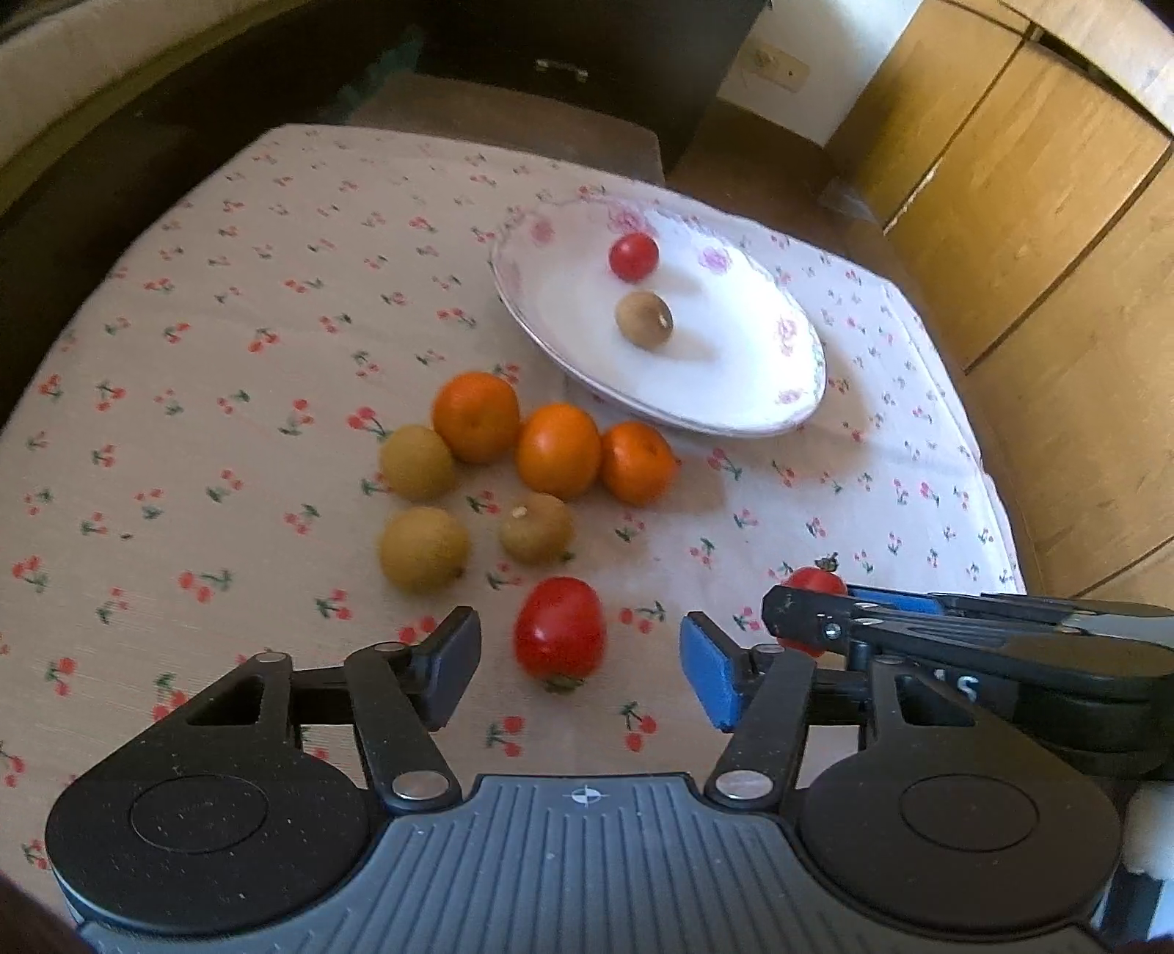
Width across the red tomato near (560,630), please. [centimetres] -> 2.9 centimetres
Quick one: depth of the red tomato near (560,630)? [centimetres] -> 16.2 centimetres
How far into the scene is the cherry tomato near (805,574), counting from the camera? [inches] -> 7.6 inches
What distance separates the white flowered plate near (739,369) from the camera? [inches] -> 11.2 inches
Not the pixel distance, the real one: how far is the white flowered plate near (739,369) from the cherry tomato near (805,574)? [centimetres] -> 13.4 centimetres
